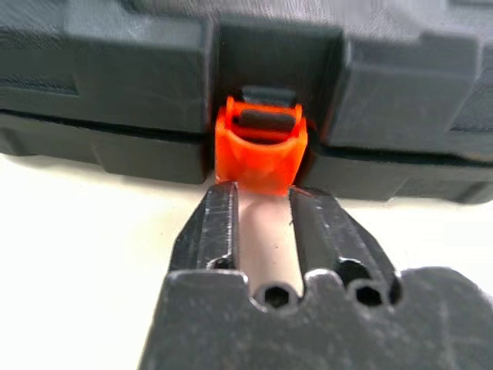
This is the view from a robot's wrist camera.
How far back from the lens is the orange latch at x=259, y=157? Measure in m. Answer: 0.088 metres
For a two-finger grasp, how wide is the orange latch at x=259, y=157? Measure in m. Answer: 0.026 metres
